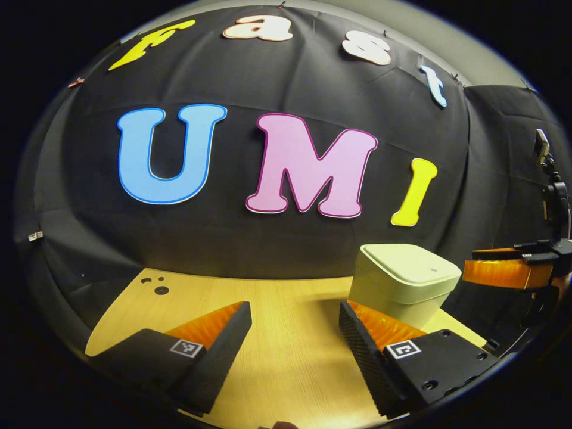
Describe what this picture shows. A fisheye view past two black and orange gripper fingers shows a light wooden table with a pale lidded bin on it, in front of a black cloth backdrop with colourful letters spelling "Fast UMI".
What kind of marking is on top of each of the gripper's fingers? Each finger has a small square black-and-white marker, like a fiducial tag.
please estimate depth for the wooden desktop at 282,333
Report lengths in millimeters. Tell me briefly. Measured from the camera, the wooden desktop at 282,333 is 412 millimetres away.
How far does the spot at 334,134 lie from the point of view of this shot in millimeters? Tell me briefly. Along the camera's viewing axis, the spot at 334,134 is 485 millimetres out.
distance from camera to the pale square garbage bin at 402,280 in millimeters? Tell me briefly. The range from the camera to the pale square garbage bin at 402,280 is 264 millimetres.
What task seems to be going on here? Perhaps handling the lidded bin with a gripper
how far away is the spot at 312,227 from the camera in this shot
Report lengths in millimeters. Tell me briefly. The distance from the camera to the spot at 312,227 is 588 millimetres.
